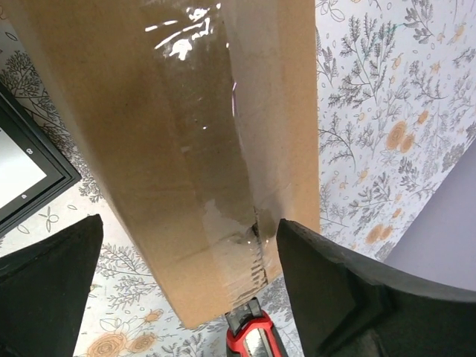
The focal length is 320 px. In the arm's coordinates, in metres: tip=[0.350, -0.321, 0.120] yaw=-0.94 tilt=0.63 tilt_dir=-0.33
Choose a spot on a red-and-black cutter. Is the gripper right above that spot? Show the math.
Red-and-black cutter: at (253, 340)
Going straight down, the gripper lands at: (187, 222)
Gap right in the image ≈ 0.026 m
Gap up in the image ≈ -0.075 m
Image right, in the arm's axes = (cos(yaw), sin(yaw)) = (cos(-0.94), sin(-0.94)) = (0.590, -0.808)
Image up, in the arm's axes = (-sin(yaw), cos(yaw)) = (0.808, 0.590)
Move = gap right × image right + gap up × image up = 0.026 × (0.590, -0.808) + (-0.075) × (0.808, 0.590) = (-0.045, -0.065) m
Goal = tip + move = (0.350, -0.321) + (-0.045, -0.065) = (0.305, -0.386) m
Length of the move = √((-0.045)² + (-0.065)²) = 0.079 m
Lined up (within 0.02 m)? 0.079 ≥ 0.02, so no
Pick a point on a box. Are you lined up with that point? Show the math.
Box: at (131, 57)
Going straight down, the gripper lands at: (187, 222)
Gap right in the image ≈ -0.026 m
Gap up in the image ≈ 0.076 m
Image right, in the arm's axes = (cos(yaw), sin(yaw)) = (cos(-0.94), sin(-0.94)) = (0.590, -0.808)
Image up, in the arm's axes = (-sin(yaw), cos(yaw)) = (0.808, 0.590)
Move = gap right × image right + gap up × image up = -0.026 × (0.590, -0.808) + 0.076 × (0.808, 0.590) = (0.046, 0.066) m
Goal = tip + move = (0.350, -0.321) + (0.046, 0.066) = (0.396, -0.255) m
Length of the move = √(0.046² + 0.066²) = 0.080 m
Lined up (within 0.02 m)? 0.080 ≥ 0.02, so no
